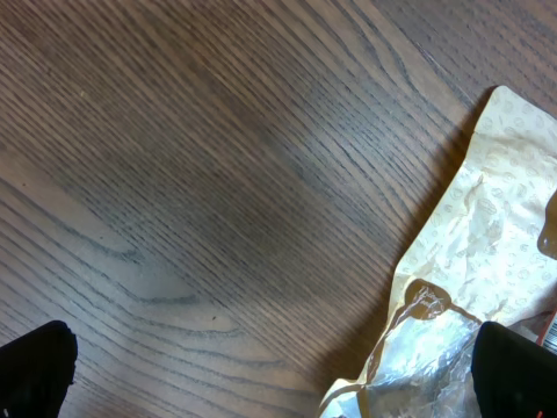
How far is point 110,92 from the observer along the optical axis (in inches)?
6.76

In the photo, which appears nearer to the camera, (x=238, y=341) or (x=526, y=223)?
(x=526, y=223)

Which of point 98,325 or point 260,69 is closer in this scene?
point 260,69

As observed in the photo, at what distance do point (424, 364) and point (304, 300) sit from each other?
0.072m

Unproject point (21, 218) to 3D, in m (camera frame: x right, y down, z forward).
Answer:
(-0.129, 0.005, 0.184)

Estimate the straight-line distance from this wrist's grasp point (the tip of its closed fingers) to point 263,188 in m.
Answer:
0.101

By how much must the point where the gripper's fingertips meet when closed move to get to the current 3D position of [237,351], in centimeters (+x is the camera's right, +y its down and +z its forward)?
(-1.9, 4.4, 11.2)

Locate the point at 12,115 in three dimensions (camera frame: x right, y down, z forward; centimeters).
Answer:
(-12.5, -4.4, 17.2)

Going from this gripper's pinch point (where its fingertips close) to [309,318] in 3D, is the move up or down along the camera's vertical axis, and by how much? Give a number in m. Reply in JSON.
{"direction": "down", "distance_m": 0.025}

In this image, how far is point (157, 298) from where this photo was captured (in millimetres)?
197

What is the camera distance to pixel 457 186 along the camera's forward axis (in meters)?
0.178

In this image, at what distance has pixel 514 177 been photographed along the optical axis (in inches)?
6.77

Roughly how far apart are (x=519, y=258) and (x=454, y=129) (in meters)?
0.067

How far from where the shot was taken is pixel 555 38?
176mm

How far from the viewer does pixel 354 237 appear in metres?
0.194

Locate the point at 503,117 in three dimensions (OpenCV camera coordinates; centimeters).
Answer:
(10.5, -4.2, 17.8)

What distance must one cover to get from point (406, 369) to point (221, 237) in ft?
0.397

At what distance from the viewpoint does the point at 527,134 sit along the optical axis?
0.179 metres

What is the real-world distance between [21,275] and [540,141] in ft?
0.871

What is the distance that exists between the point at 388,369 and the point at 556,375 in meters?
0.143

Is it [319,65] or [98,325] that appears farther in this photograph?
[98,325]

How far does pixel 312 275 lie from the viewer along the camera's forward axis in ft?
0.649

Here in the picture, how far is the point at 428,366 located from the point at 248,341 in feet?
0.317

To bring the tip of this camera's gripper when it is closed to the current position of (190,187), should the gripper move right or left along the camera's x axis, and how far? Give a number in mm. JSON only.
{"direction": "left", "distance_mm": 39}

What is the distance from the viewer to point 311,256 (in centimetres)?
19.5
